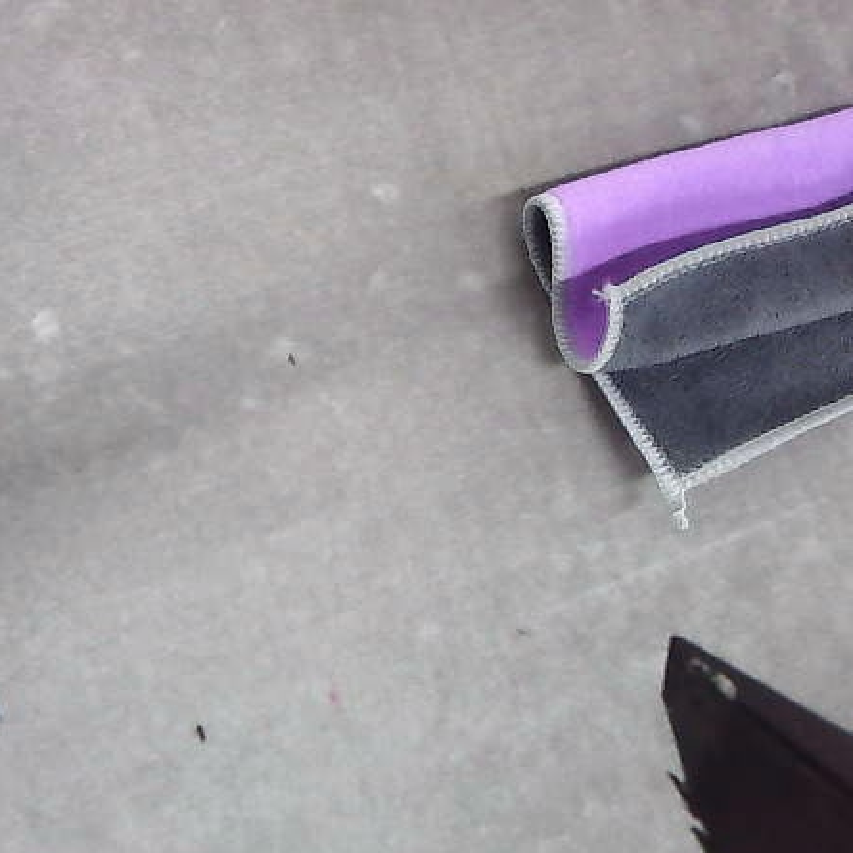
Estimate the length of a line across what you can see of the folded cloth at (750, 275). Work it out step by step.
True size: about 11.0 cm
Opposite edges: (711, 143), (797, 433)
Size in the image = sqrt((797 - 711)^2 + (433 - 143)^2) = 302 px
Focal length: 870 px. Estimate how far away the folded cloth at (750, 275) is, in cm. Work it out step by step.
Distance from the camera = focal length * true size / size in the image = 870 * 11.0 / 302 = 31.7 cm
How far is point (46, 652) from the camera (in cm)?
26.9
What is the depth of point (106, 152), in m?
0.293
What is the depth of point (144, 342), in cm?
28.8
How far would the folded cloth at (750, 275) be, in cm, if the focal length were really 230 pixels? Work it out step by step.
Distance from the camera = focal length * true size / size in the image = 230 * 11.0 / 302 = 8.4 cm
